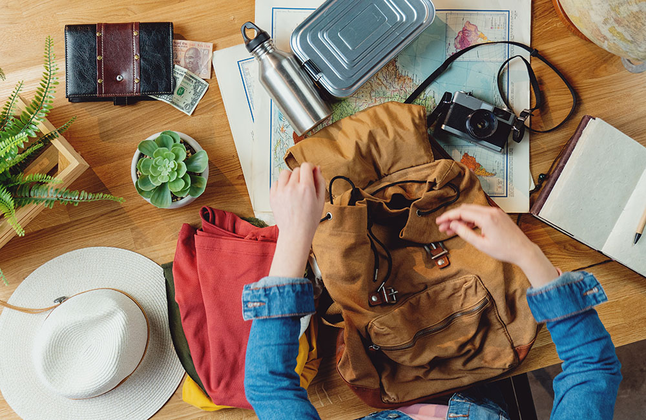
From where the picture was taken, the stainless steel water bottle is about 90.8 cm away.
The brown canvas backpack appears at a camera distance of 89.9 cm.
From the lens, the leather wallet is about 93.2 cm away.
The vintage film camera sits 94.9 cm from the camera.
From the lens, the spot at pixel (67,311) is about 88.7 cm away.
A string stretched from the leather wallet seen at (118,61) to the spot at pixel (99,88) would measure 5.4 cm.
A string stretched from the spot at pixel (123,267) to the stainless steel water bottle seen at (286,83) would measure 41.0 cm.
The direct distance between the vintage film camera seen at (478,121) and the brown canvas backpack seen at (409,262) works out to 26.4 cm.
